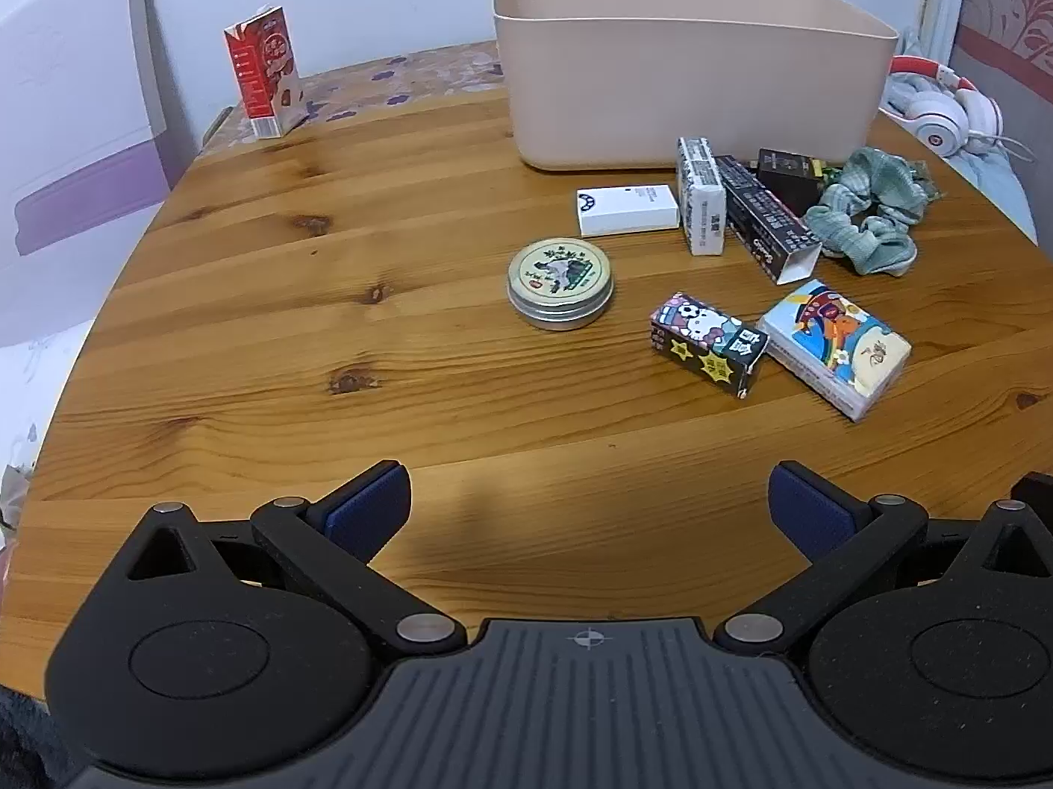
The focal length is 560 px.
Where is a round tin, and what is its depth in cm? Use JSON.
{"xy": [560, 280], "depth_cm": 27.6}
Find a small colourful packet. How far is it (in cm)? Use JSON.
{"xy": [701, 338], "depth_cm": 24.2}
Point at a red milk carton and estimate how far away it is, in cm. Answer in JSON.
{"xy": [262, 55], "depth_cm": 41.8}
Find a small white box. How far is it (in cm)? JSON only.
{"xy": [635, 206], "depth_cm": 33.0}
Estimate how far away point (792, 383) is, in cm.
25.2
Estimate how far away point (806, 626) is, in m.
0.060
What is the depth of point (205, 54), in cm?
56.6
